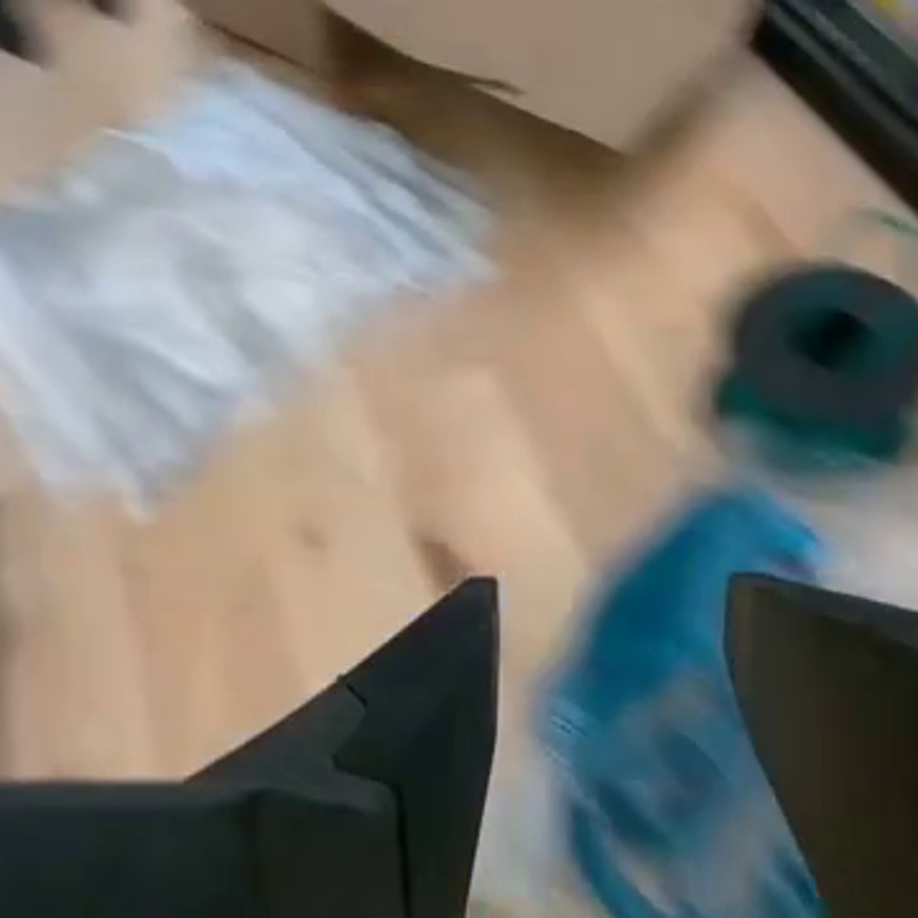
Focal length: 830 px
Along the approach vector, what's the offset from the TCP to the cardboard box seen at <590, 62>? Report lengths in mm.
Around 265 mm forward.
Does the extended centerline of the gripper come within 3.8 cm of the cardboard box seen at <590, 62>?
No.
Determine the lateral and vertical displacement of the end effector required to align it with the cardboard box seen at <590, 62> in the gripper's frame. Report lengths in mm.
The gripper should go 10 mm right and 90 mm up.
